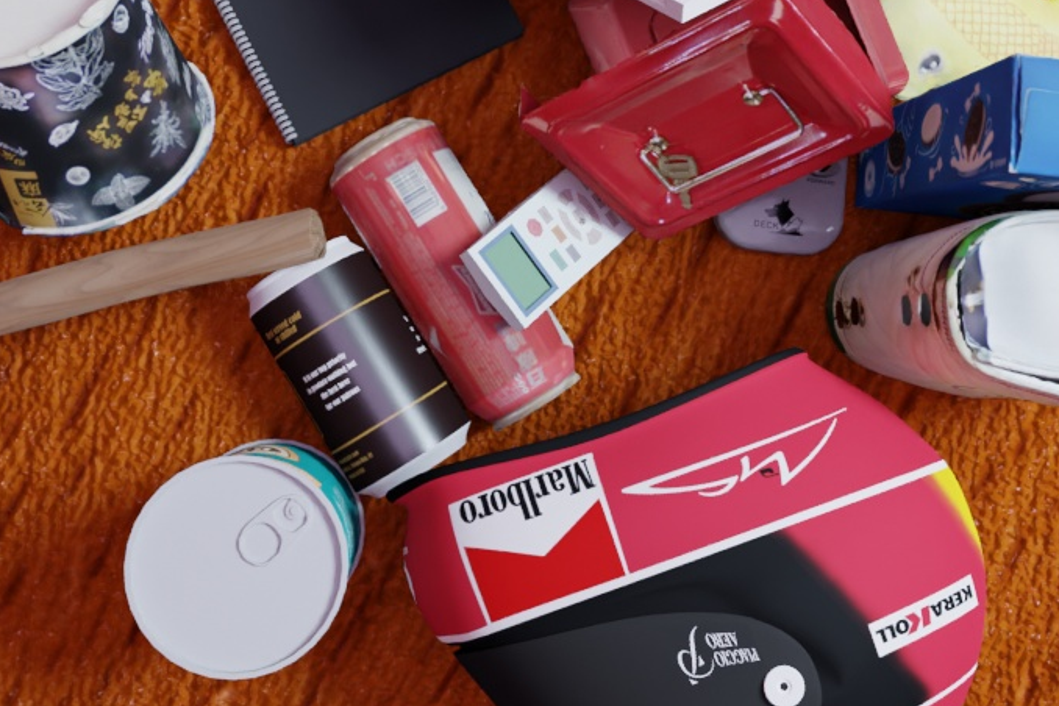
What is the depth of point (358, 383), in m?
0.73
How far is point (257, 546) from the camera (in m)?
0.67
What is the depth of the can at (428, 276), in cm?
77.7
